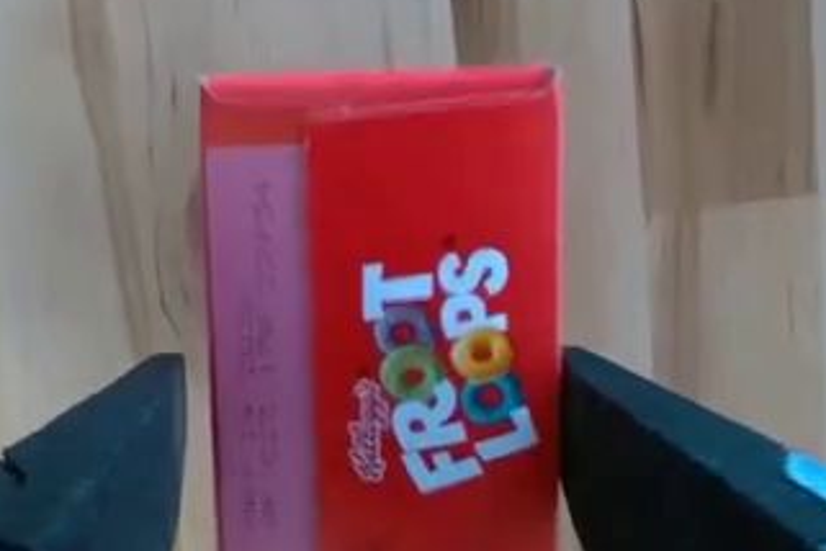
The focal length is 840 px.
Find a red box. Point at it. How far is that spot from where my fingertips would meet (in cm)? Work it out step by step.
Where the fingertips would meet: pixel (378, 382), depth ≈ 10.9 cm
Red box: pixel (379, 343), depth ≈ 9.9 cm
Ahead = object depth − fingertip depth = 9.9 − 10.9 = -1.0 cm
Right of the fingertips ≈ -0.1 cm
Down from the fingertips ≈ -0.6 cm
Straight-line distance = √(ahead² + right² + down²) = √((-1.0)² + (-0.1)² + (-0.6)²) = 1.2 cm
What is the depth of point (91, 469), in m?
0.071
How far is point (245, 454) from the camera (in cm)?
10.2
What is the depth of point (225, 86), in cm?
9.9
